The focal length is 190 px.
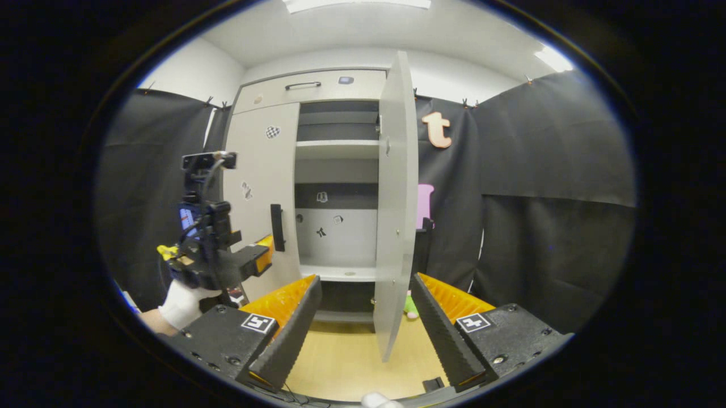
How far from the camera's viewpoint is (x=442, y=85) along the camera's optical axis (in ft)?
3.301

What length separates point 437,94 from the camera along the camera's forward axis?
1.019 meters

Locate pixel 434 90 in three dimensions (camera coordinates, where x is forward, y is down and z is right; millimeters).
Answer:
(1014, -1003, 524)

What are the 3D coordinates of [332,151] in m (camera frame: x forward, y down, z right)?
(0.543, -0.206, -0.102)

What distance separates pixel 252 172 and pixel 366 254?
647 mm

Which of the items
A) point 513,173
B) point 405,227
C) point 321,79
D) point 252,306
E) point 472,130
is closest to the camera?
point 252,306

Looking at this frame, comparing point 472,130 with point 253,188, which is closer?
point 253,188

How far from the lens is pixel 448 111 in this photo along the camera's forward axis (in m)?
1.019

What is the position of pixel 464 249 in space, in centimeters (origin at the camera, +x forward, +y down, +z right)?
(110.5, 32.8, 70.4)

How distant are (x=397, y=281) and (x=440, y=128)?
114.3 cm

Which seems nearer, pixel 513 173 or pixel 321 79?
pixel 321 79

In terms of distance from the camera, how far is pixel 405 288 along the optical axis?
0.804ft

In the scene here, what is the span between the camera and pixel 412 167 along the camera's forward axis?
22.2cm

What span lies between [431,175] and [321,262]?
2.738 feet

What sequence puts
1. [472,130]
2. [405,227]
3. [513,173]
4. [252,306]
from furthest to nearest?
[472,130] > [513,173] > [405,227] > [252,306]

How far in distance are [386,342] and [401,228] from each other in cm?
31.7

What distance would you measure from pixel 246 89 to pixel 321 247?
2.823 feet

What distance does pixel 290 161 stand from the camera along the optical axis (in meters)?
0.458

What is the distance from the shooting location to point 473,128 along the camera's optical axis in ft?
3.345

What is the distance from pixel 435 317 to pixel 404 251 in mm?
155

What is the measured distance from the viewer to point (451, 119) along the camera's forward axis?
102.1cm

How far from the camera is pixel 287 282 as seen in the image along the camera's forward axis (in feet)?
1.686

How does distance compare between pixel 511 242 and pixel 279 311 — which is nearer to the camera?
pixel 279 311
